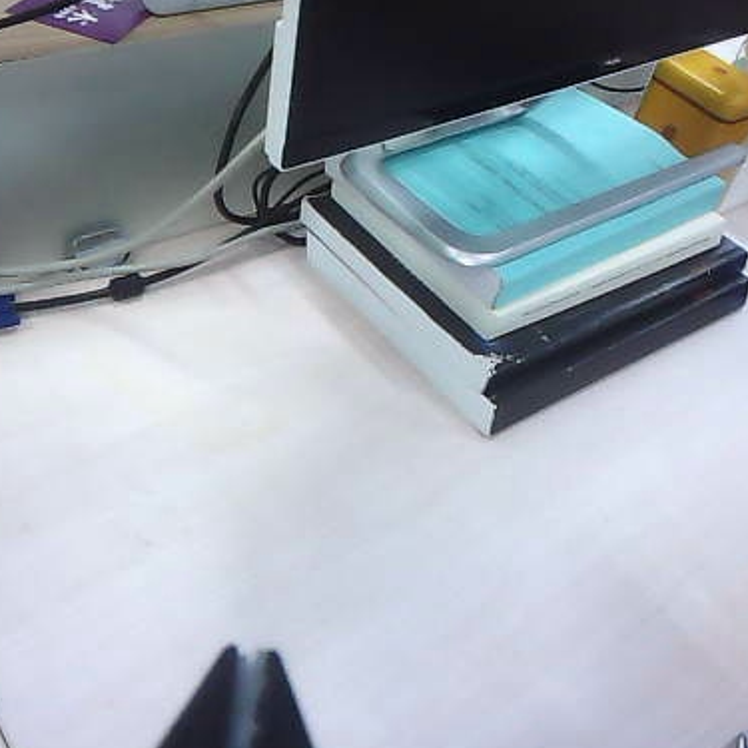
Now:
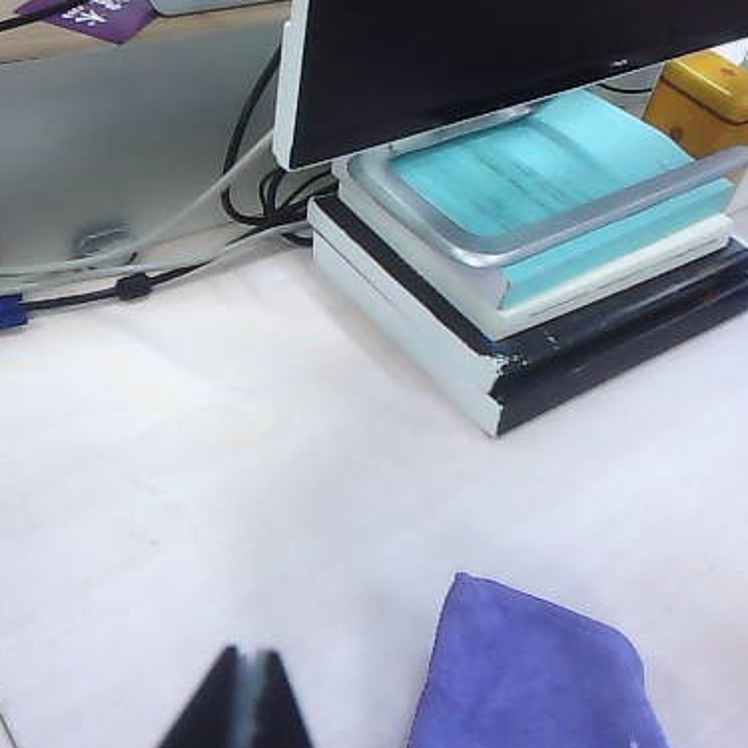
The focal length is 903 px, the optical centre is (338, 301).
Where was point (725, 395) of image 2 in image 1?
[718, 394]
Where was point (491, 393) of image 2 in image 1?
[485, 393]
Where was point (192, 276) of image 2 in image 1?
[186, 276]
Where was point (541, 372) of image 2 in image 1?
[534, 370]
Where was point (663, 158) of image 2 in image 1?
[656, 157]
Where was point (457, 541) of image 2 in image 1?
[451, 540]
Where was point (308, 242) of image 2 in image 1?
[301, 242]
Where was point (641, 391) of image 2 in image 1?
[634, 390]
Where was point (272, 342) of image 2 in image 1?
[265, 341]
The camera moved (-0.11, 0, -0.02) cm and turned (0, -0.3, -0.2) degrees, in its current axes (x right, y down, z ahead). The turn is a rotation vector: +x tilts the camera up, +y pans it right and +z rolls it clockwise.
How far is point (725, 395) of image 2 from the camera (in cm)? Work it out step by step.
In image 1: (718, 394)
Lens distortion: small
With the camera's turn undone = (718, 394) rotated by (0, 0.3, 0.2) degrees = (723, 396)
Shift in x = 723 − 725 = -2 px, too small to triangulate
Depth ≈ 65.1 cm
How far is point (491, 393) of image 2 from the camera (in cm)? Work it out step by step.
In image 1: (485, 393)
Lens distortion: small
With the camera's turn undone = (485, 393) rotated by (0, 0.3, 0.2) degrees = (490, 394)
Shift in x = 490 − 491 = -1 px, too small to triangulate
Depth ≈ 57.0 cm
